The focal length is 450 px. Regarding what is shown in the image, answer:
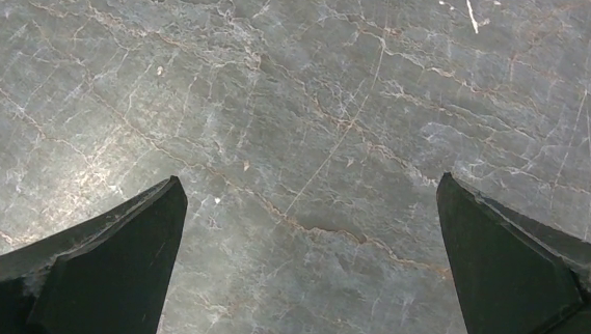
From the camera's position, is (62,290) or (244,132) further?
(244,132)

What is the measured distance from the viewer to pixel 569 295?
0.072 metres

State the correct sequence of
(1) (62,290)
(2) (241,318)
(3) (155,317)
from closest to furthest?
(1) (62,290)
(3) (155,317)
(2) (241,318)

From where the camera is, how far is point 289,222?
248mm

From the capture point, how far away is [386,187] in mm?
250

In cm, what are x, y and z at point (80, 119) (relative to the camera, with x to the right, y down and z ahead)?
(-11.8, -2.6, 25.0)

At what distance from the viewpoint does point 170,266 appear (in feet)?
0.456

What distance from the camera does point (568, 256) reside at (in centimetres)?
8.2

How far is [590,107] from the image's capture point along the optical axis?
0.256 metres

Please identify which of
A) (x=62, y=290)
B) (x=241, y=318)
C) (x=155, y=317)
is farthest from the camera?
(x=241, y=318)

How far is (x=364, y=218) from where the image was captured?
249 mm

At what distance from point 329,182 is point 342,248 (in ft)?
0.120

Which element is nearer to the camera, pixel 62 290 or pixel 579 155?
pixel 62 290

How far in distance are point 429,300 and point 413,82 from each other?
122 mm

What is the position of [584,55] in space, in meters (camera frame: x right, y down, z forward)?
(0.175, -0.067, 0.259)

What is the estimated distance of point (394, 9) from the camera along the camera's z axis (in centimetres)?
25.8

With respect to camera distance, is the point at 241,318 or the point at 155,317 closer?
the point at 155,317

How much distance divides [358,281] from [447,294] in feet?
0.161

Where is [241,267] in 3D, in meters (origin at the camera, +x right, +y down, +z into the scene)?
(-0.028, 0.053, 0.245)

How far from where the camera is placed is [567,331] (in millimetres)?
74

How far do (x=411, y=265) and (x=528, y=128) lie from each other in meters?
0.105

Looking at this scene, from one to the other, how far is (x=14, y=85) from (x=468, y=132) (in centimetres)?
25.6

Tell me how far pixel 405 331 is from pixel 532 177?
113 millimetres
